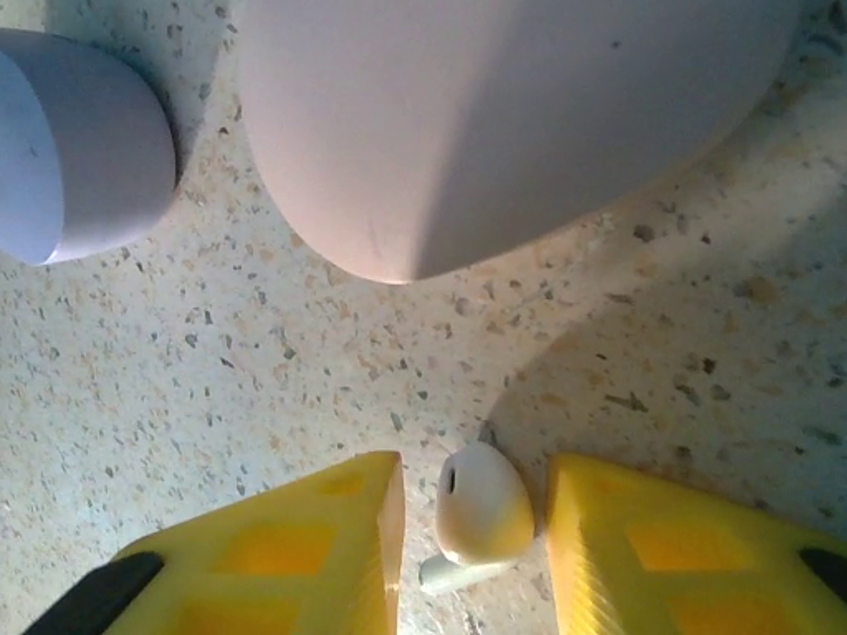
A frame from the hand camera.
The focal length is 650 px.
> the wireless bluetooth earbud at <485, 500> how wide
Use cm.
About 1.4 centimetres
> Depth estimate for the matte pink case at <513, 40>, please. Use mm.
About 52 millimetres
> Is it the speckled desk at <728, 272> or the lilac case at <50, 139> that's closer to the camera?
The speckled desk
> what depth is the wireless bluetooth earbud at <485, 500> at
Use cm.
About 8.9 centimetres
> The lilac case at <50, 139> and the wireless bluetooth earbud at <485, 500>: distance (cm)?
About 8.8 centimetres
